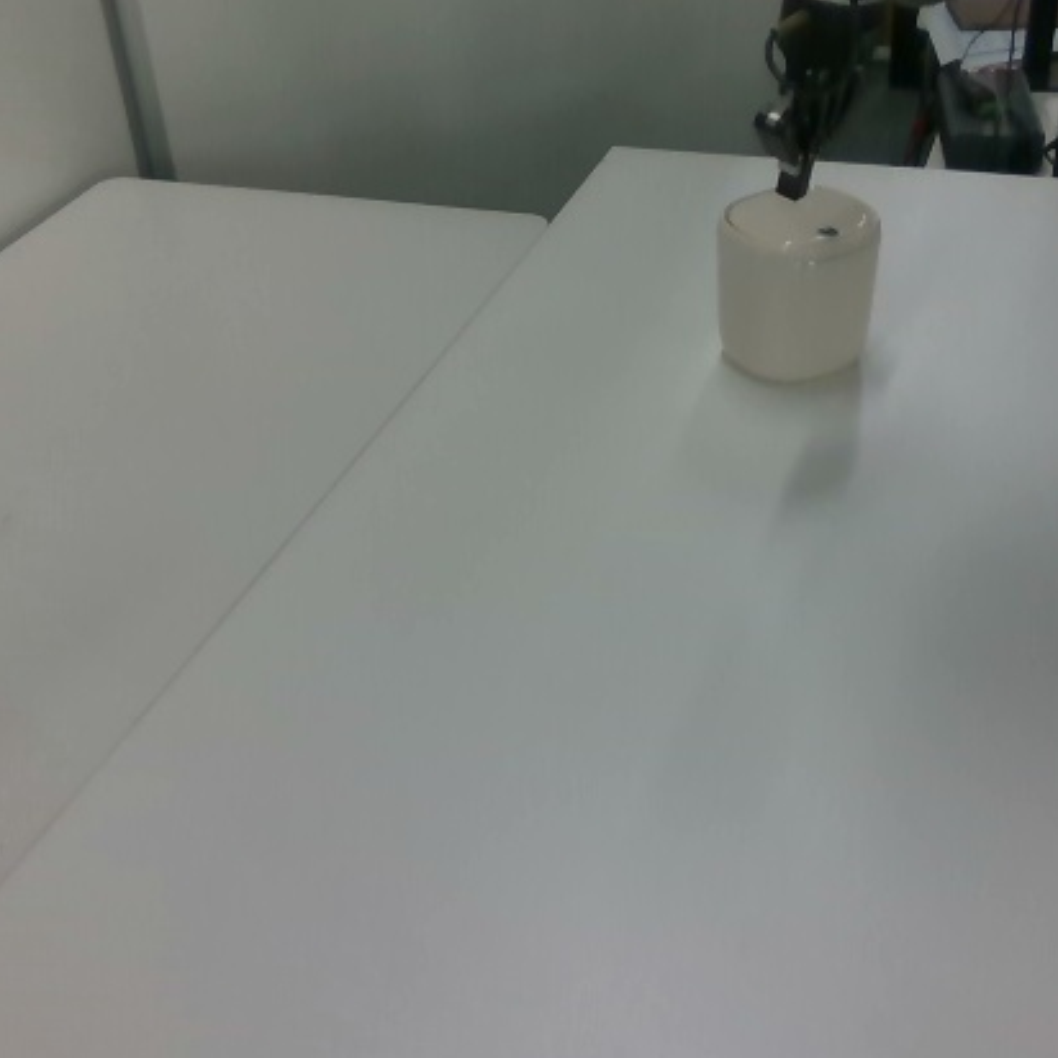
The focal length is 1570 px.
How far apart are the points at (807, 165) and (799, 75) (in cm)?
9.3
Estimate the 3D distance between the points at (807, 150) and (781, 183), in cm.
4.0
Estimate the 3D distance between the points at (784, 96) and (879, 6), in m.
0.091
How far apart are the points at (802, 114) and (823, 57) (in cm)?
5.1
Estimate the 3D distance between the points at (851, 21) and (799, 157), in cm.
11.9
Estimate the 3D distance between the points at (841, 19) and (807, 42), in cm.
3.0
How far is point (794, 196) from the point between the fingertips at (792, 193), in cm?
1.2
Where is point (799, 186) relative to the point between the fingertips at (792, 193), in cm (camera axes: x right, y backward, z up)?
0.3, 1.9, 0.2
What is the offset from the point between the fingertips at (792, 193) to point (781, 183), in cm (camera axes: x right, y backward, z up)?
-1.1, 1.8, 0.4
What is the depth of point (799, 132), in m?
1.216
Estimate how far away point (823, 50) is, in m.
1.144
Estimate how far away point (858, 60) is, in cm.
115.5
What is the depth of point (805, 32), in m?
1.140
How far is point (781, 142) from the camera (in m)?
1.185
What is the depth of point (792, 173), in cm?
124.5
